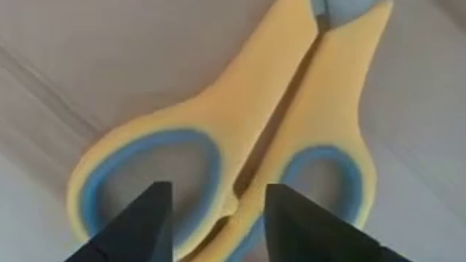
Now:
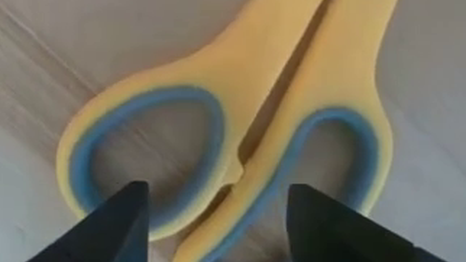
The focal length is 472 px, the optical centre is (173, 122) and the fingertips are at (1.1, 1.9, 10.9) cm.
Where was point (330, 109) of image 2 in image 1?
[317, 147]
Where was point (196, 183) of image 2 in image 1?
[195, 214]
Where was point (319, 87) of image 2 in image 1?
[306, 128]
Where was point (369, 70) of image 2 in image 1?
[352, 111]
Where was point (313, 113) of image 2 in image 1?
[301, 151]
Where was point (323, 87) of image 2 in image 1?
[310, 128]
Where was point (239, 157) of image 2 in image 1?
[234, 192]
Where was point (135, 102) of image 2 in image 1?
[139, 143]
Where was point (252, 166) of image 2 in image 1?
[246, 200]
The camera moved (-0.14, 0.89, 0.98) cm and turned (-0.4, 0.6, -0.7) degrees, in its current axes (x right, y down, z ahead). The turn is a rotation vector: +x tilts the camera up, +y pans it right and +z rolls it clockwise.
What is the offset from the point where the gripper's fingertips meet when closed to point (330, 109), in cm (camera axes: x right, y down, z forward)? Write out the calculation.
Match in image 1: (317, 147)
Lens distortion: small
With the camera's turn undone = (317, 147) rotated by (0.4, -0.6, 0.7) degrees = (311, 145)
Disparity in y = 145 - 109 = 36 px
Pixels from centre = 145 - 122 = 23 px
Depth = (focal length · move down - pixels from centre · move ahead) / disparity = (472 · 0.89 - 23 · 0.98) / 36 = (420.08 - 22.54) / 36 = 397.54 / 36 = 11.0 cm
Right of the camera = (x - centre x) · depth / focal length = (330 - 173) · 11.0 / 472 = 3.7 cm
Down from the camera = (y - centre y) · depth / focal length = (109 - 122) · 11.0 / 472 = -0.3 cm
From the fingertips = (right, down, depth) - fingertips = (3.7, -0.3, 11.0) - (1.1, 1.9, 10.9) = (2.6, -2.2, 0.1) cm
Between the fingers? no
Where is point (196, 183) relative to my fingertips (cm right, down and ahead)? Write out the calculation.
Match in image 1: (195, 214)
Lens distortion: small
With the camera's turn undone = (195, 214) rotated by (0.4, -0.6, 0.7) degrees = (189, 211)
Disparity in y = 211 - 183 = 28 px
Pixels from centre = 211 - 122 = 89 px
Depth = (focal length · move down - pixels from centre · move ahead) / disparity = (472 · 0.89 - 89 · 0.98) / 28 = (420.08 - 87.22) / 28 = 332.86 / 28 = 11.9 cm
Right of the camera = (x - centre x) · depth / focal length = (196 - 173) · 11.9 / 472 = 0.6 cm
Down from the camera = (y - centre y) · depth / focal length = (183 - 122) · 11.9 / 472 = 1.5 cm
From the fingertips = (right, down, depth) - fingertips = (0.6, 1.5, 11.9) - (1.1, 1.9, 10.9) = (-0.5, -0.4, 1.0) cm
Between the fingers? maybe
